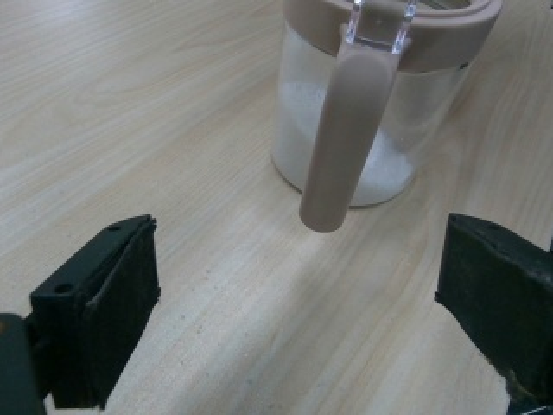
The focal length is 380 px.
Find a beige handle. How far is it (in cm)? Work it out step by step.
Pixel: (344, 140)
Opposite edges: (318, 129), (371, 146)
Size in the image = sqrt((371 - 318)^2 + (146 - 129)^2) = 56 px
Physical size: about 1.8 cm
Depth = focal length * physical size / size in the image = 380 * 1.8 / 56 = 12.2 cm
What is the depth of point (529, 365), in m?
0.067
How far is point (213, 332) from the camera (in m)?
0.144
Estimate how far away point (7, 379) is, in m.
0.051
